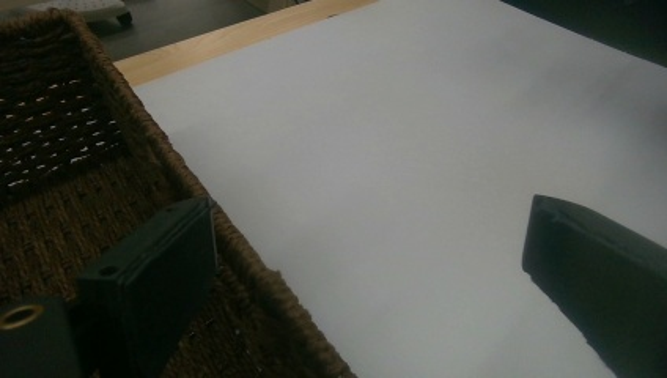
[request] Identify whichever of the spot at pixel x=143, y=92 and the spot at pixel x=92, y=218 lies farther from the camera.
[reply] the spot at pixel x=143, y=92
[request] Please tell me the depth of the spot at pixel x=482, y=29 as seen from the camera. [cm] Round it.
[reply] 51 cm
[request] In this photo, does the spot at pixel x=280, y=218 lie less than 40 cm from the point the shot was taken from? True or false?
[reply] true
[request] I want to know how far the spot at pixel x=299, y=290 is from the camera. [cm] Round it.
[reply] 24 cm
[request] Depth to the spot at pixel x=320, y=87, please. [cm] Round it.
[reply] 39 cm
